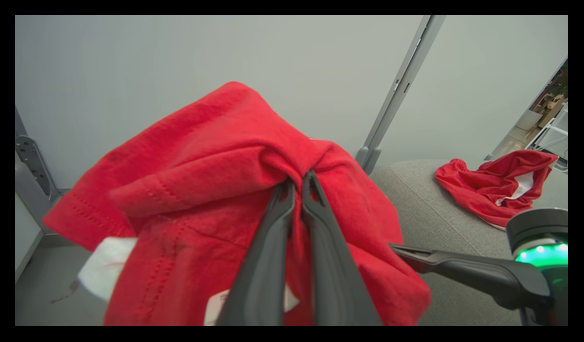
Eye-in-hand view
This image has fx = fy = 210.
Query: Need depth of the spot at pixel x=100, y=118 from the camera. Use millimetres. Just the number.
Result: 456
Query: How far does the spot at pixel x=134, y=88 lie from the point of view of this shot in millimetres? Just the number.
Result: 448
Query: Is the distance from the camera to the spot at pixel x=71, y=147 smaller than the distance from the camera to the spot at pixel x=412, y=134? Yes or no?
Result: yes
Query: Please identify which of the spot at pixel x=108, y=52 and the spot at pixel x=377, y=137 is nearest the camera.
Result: spot at pixel x=108, y=52
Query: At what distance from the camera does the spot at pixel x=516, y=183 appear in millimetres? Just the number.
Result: 385
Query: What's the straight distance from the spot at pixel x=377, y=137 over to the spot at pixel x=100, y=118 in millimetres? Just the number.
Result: 848
